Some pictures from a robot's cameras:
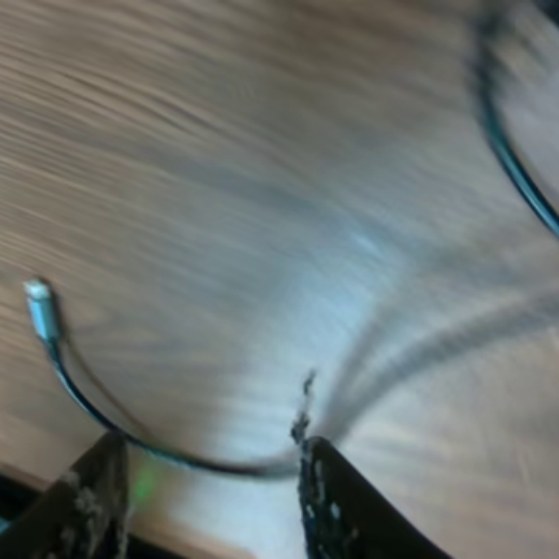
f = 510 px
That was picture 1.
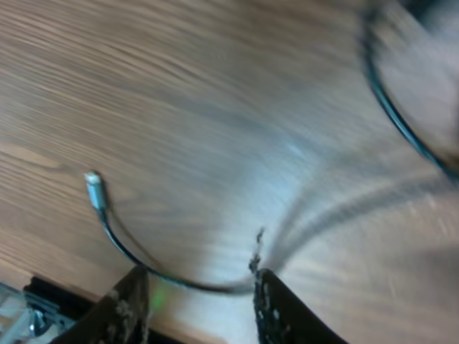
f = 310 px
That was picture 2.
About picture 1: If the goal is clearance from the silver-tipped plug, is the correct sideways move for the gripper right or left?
Right
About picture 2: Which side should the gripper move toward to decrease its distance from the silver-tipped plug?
Left
